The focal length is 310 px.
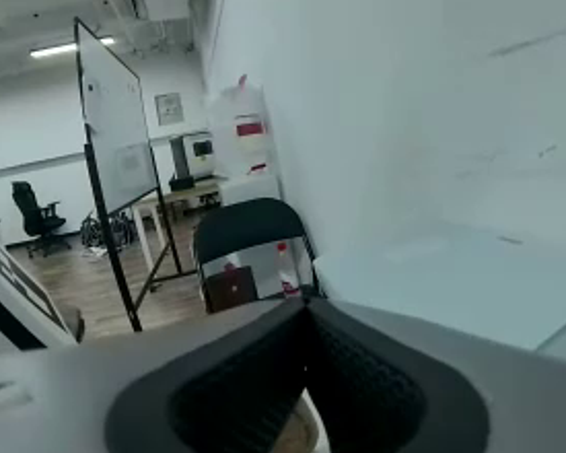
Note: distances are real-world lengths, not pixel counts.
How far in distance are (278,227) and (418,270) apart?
888 millimetres

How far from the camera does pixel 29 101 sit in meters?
3.998

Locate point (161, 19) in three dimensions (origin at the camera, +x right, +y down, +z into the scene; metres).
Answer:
(-1.447, -2.270, 2.931)

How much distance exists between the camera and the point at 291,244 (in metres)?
1.241

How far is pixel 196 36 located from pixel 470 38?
456.1 cm

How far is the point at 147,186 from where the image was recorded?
1.947 metres

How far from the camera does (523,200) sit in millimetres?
340

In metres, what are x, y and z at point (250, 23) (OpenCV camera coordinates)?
(-0.180, -0.982, 1.316)

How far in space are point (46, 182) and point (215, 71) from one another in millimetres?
3563

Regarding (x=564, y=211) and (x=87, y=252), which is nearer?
(x=564, y=211)

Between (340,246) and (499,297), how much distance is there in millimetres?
718

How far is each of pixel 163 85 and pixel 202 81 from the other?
63.4 cm

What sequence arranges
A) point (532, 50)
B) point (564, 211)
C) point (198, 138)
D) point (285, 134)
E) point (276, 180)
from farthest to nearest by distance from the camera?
point (198, 138) → point (276, 180) → point (285, 134) → point (564, 211) → point (532, 50)

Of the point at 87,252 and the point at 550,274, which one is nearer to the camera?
the point at 550,274

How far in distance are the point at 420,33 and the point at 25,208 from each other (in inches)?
205.73

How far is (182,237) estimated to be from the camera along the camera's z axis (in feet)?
11.934

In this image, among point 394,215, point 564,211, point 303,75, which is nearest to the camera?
point 564,211

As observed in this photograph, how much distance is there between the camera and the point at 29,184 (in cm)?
433.5

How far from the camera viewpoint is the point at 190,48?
440.7cm

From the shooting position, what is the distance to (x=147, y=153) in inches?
82.82

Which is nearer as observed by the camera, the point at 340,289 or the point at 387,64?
the point at 340,289

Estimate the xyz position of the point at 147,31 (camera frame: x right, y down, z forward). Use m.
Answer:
(-2.027, -2.676, 3.729)

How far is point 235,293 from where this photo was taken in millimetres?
1081
